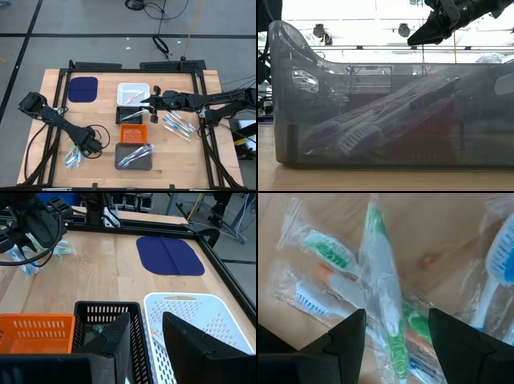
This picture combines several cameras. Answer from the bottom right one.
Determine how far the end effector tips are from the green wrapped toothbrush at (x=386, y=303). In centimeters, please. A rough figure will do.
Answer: 1 centimeter
